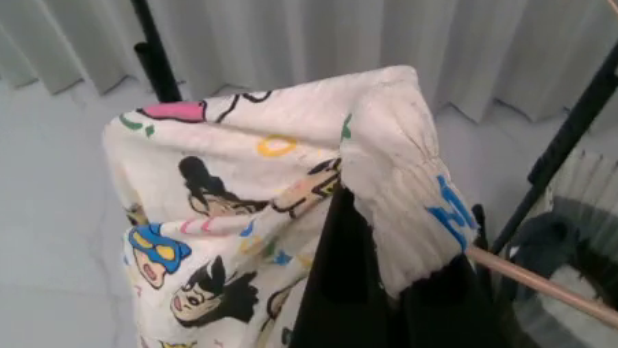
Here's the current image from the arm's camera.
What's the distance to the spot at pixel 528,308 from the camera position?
36.6 in
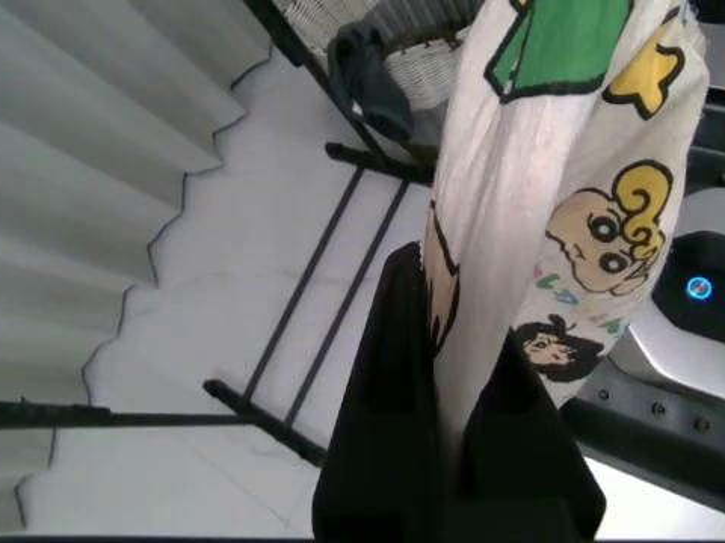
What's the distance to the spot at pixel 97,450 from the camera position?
55.3 in
